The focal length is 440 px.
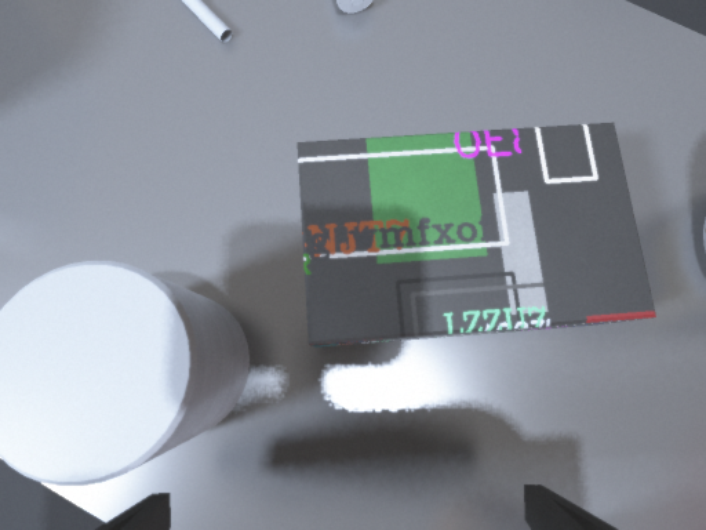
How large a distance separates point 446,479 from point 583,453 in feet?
0.14

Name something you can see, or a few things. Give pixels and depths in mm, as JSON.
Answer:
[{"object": "box", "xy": [468, 235], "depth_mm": 115}, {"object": "cylinder", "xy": [111, 371], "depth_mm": 85}]

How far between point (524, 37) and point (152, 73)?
0.440 ft

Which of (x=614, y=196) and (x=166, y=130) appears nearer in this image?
(x=614, y=196)

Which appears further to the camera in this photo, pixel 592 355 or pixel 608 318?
pixel 592 355

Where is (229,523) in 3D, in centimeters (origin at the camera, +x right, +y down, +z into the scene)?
(-3.5, 7.4, 12.6)

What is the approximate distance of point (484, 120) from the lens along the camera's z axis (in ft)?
0.51

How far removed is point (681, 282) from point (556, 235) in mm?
62

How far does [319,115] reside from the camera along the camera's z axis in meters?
0.15

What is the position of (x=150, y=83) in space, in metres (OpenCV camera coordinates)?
(-0.071, -0.063, 0.154)

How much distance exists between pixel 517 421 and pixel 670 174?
0.10 metres

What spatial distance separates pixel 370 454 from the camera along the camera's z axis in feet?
0.43

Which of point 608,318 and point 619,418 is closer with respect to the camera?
point 608,318

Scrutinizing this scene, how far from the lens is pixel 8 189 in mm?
145

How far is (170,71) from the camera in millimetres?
156

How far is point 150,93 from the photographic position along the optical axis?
0.504ft

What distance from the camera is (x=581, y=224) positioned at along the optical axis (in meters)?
0.12

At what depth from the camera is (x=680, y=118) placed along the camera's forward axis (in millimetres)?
155
